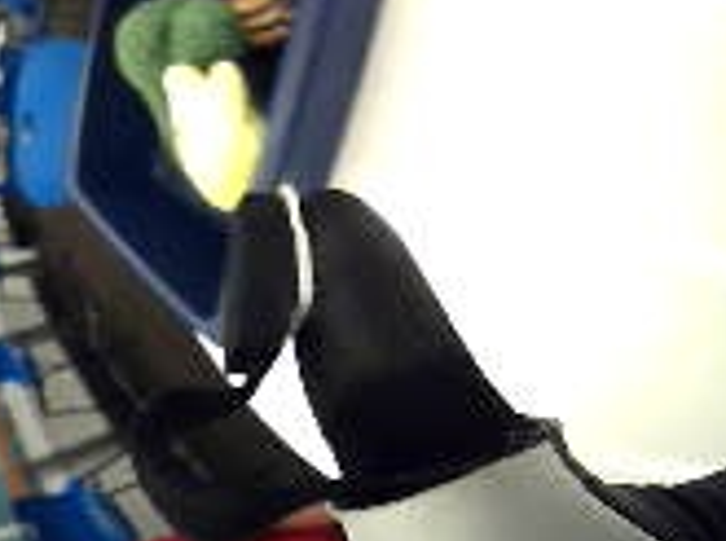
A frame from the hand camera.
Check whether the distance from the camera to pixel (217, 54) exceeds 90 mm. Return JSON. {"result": true}
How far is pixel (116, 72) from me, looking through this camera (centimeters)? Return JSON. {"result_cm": 21.8}
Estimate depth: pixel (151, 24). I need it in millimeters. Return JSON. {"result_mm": 123}
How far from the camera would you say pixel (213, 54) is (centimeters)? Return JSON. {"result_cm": 13.8}
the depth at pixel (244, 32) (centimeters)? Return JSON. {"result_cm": 14.4}
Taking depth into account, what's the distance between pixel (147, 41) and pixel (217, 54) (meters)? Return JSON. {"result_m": 0.042}
